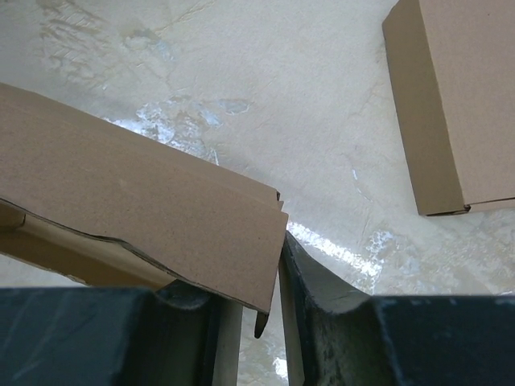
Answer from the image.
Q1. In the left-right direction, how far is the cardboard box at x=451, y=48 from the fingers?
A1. Right 139 mm.

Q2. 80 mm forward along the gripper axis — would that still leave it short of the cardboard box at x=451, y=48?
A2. Yes.

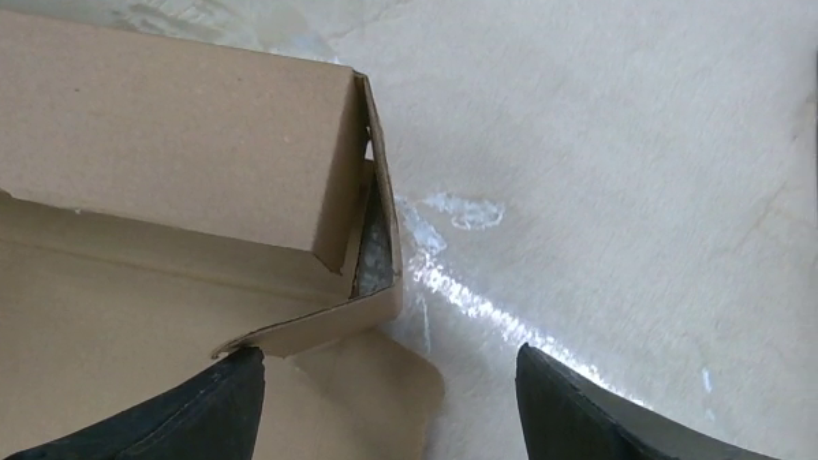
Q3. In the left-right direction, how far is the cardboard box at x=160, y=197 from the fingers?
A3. Left 53 mm.

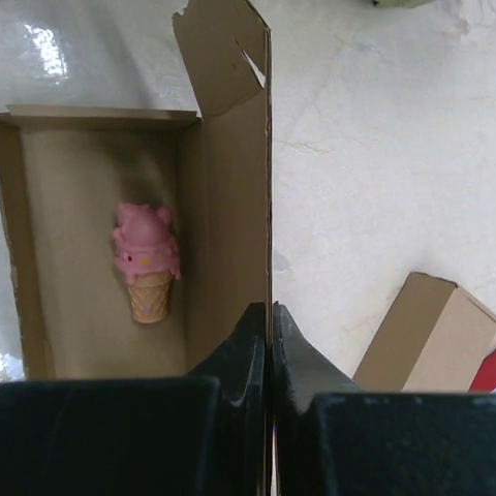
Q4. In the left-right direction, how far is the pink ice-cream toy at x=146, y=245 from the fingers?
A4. Left 72 mm.

